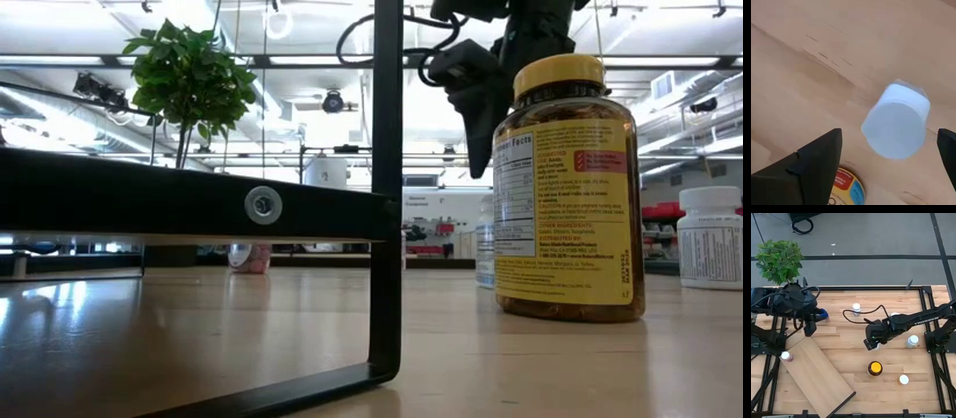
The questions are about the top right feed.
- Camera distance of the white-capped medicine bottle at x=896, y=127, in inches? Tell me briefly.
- The camera is separated from the white-capped medicine bottle at x=896, y=127 by 4.5 inches.
